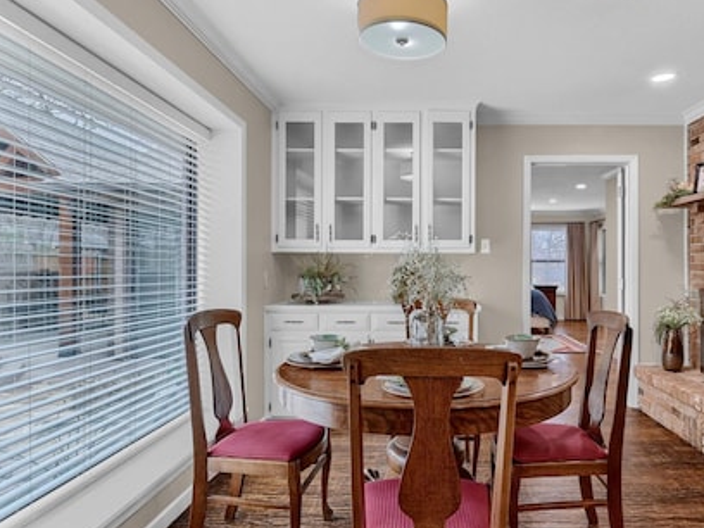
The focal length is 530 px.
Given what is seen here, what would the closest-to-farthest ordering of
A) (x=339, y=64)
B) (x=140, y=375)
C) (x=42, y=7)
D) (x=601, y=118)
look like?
(x=42, y=7)
(x=140, y=375)
(x=339, y=64)
(x=601, y=118)

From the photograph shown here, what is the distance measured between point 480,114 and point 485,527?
335 centimetres

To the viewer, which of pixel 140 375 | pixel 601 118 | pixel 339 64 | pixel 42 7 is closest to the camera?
pixel 42 7

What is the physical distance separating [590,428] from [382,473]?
1218 mm

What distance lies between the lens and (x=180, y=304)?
10.3ft

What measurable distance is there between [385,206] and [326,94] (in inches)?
35.0

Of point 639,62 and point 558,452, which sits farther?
point 639,62

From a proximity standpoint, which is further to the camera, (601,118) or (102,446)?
(601,118)

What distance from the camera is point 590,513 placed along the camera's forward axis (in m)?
2.25

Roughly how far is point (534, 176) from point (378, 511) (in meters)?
6.24

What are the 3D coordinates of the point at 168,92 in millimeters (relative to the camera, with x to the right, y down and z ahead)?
(-880, -839, 2719)

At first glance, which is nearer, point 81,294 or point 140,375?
point 81,294

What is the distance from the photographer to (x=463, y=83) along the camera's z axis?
11.3 ft

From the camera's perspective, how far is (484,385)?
1.73 m

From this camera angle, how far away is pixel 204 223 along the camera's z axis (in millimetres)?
3356

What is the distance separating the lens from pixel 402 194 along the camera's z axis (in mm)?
3922

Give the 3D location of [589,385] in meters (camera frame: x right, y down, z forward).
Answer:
(1.05, 0.54, 2.21)

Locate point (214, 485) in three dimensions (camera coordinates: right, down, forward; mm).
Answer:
(-724, 1200, 2944)

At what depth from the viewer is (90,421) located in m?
2.27

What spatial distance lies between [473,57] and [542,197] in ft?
21.4

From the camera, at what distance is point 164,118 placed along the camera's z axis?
2842 mm

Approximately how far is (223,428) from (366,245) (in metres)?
2.00

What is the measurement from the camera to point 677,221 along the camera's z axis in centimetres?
401
